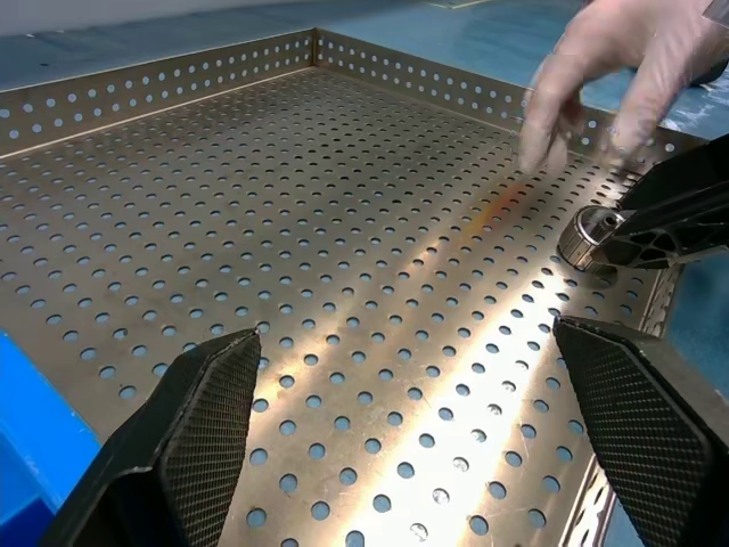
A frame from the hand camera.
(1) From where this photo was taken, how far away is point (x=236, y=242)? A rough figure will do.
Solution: 28 centimetres.
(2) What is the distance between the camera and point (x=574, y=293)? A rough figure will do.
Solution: 26 centimetres.
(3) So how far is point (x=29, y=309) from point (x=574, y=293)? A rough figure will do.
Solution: 29 centimetres.
